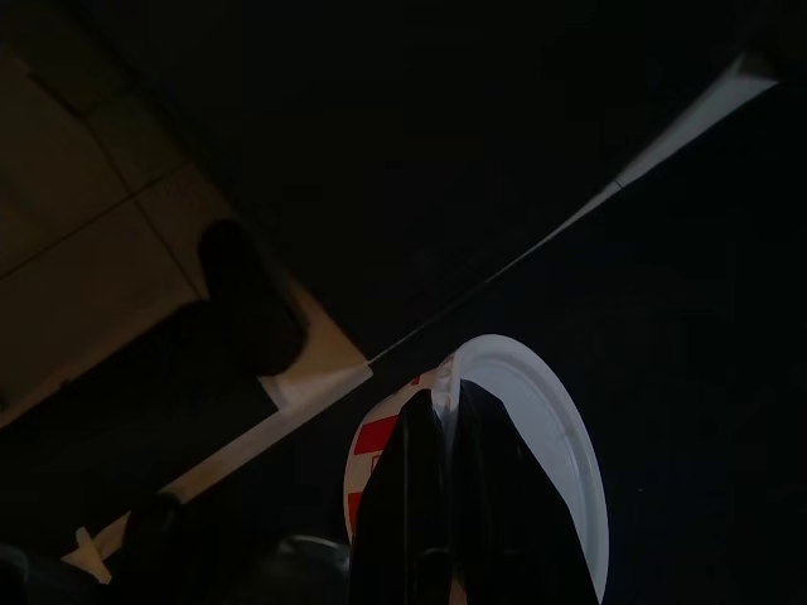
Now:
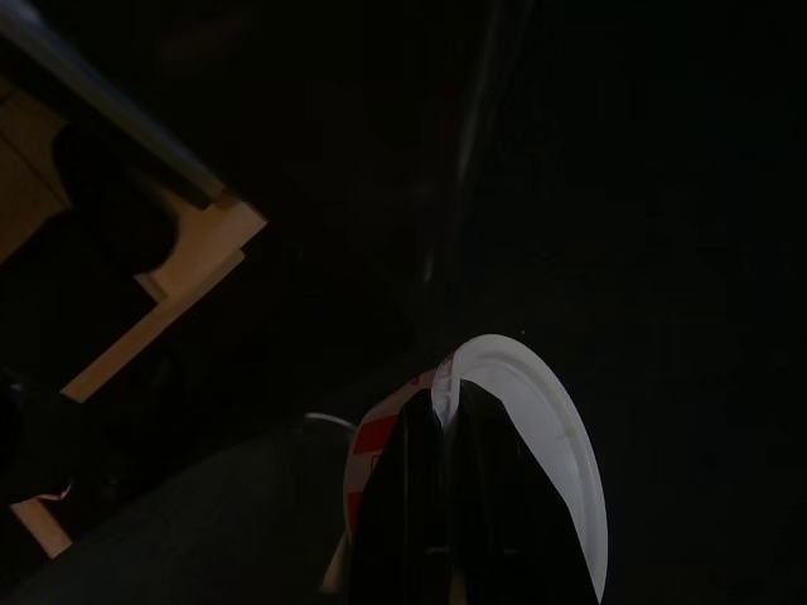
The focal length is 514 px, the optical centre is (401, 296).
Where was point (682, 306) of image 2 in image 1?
out of view
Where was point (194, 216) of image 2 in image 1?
[325, 323]
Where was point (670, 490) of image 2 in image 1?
out of view
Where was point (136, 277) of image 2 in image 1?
[260, 379]
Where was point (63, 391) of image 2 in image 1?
[170, 484]
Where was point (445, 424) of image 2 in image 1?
on the gripper
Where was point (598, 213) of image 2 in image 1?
[734, 387]
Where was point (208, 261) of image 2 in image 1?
[335, 374]
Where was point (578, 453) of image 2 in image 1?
moved
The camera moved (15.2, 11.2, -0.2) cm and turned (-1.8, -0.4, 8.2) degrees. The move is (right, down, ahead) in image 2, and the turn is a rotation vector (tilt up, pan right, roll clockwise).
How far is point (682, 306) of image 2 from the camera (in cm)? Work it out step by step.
Same point in image 1: out of view, so can't triangulate
Estimated depth: about 50.4 cm
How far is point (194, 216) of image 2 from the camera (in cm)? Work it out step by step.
Same point in image 1: (325, 323)
Lens distortion: small
Corrected for the turn = (325, 323) rotated by (1.8, 0.4, -8.2) degrees = (332, 317)
Disparity in x = 332 - 194 = 138 px
Pixels from centre = 332 - 401 = -69 px
Depth = (focal length * move right - pixels from centre * move ahead) / disparity = (514 * 15.2 - (-69) * (-0.2)) / 138 = (7812.8 - 13.8) / 138 = 7799 / 138 = 56.5 cm
